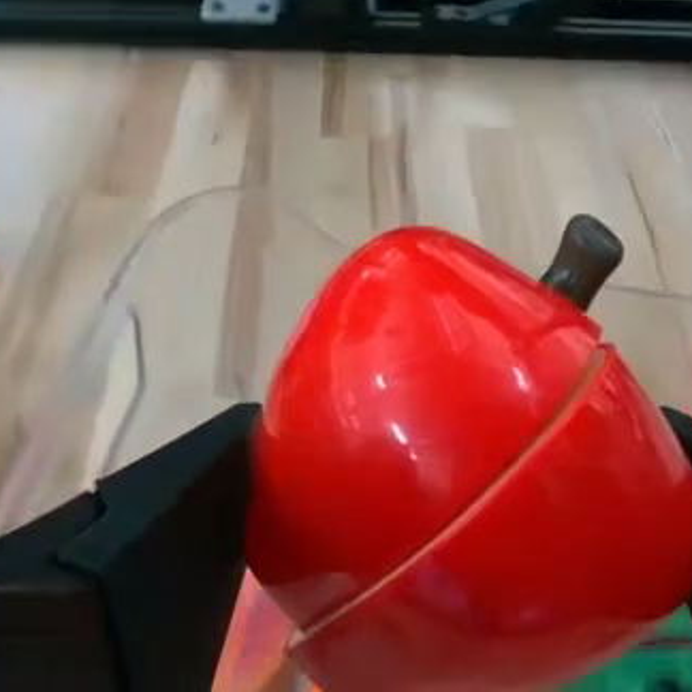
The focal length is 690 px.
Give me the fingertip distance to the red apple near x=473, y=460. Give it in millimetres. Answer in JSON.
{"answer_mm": 42}
